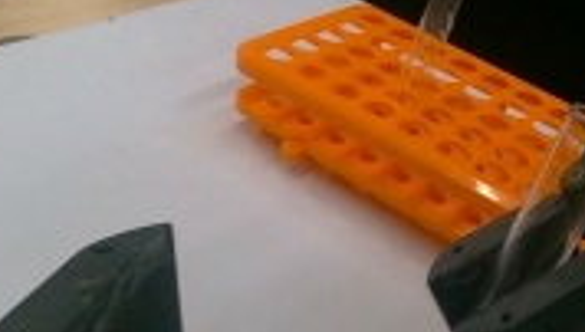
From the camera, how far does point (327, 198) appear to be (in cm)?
37.8

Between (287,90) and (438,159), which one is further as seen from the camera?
(287,90)

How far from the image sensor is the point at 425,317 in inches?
12.44

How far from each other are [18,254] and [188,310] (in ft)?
0.251

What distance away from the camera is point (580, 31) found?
1.077 metres

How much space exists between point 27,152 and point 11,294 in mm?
99

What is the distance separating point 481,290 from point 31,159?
0.269m

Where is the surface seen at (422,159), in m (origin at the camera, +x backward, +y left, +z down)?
(-0.338, -0.062, -0.003)

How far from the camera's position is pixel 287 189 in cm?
38.1

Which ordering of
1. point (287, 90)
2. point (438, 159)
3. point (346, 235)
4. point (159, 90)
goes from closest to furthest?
point (438, 159)
point (346, 235)
point (287, 90)
point (159, 90)

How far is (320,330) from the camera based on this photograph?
0.989 ft

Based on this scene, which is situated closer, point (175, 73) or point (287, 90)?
point (287, 90)

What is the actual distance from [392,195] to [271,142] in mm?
88

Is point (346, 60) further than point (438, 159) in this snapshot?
Yes

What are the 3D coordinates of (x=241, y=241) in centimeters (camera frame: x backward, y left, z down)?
(-34.2, 2.3, 3.6)

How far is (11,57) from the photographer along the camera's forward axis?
1.466 feet

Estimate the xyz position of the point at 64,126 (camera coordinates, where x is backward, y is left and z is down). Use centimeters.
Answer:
(-39.7, 11.8, -1.9)

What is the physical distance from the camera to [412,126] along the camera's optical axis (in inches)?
14.21

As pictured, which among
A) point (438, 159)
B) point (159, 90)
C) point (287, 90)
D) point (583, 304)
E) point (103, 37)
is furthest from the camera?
point (103, 37)

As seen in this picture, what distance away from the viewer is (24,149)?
0.376m

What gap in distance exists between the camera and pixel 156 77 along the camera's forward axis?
45.4 centimetres

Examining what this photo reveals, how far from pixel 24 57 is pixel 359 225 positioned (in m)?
0.226

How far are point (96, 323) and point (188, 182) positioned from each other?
30.2 cm
